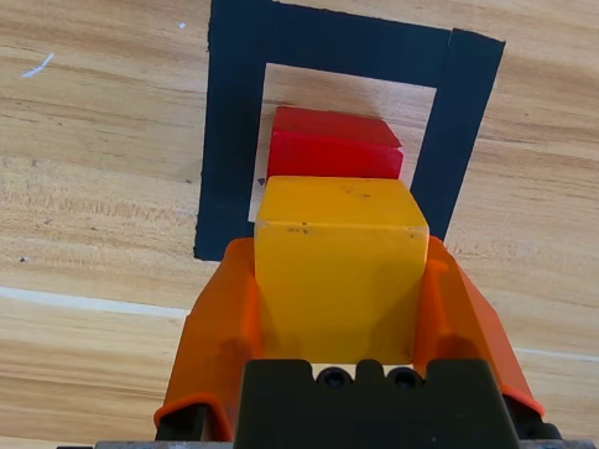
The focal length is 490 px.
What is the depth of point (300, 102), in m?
0.177
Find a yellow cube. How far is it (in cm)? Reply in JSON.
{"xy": [342, 255], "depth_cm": 11.3}
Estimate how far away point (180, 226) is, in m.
0.197
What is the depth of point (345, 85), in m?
0.175
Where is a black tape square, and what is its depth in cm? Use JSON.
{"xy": [238, 130], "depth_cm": 18.1}
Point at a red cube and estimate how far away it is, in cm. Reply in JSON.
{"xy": [333, 142], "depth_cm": 14.3}
